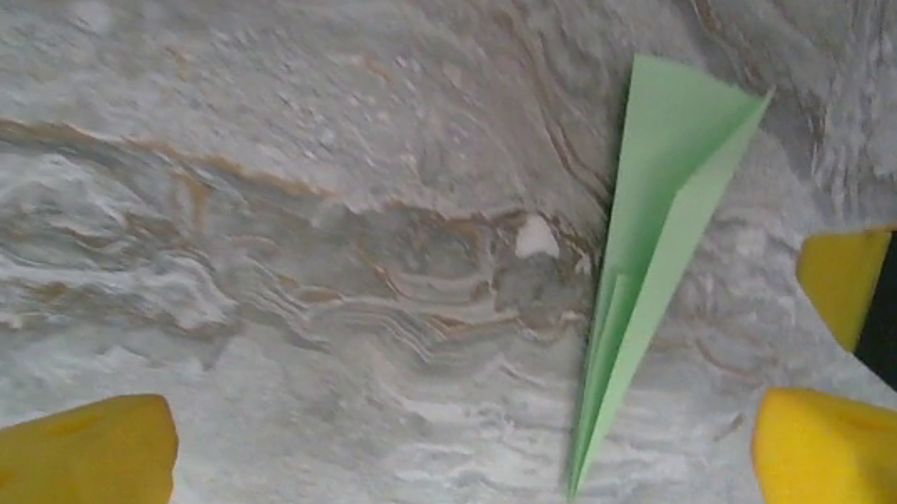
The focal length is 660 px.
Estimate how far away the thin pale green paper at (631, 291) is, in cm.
30.9
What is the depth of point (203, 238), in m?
0.213
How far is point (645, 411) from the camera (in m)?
0.296
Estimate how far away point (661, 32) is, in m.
0.314
